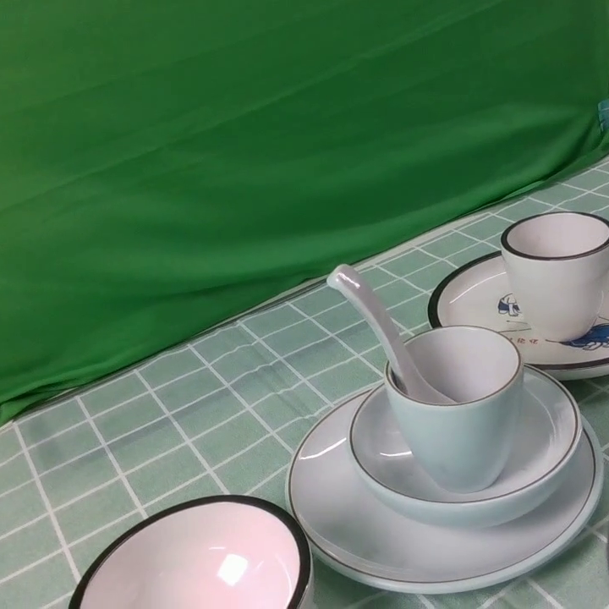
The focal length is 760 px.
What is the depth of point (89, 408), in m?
0.587
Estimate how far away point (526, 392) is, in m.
0.450
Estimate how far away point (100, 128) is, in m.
0.576
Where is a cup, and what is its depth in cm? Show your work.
Position in the image: (560, 248)
Edges: (558, 211), (558, 341)
Span in pixels = 341 − 211 = 130 px
Real span ≈ 9.4 cm
Distance from the camera = focal length × real span / span in pixels = 760 × 9.4 / 130 = 55.0 cm
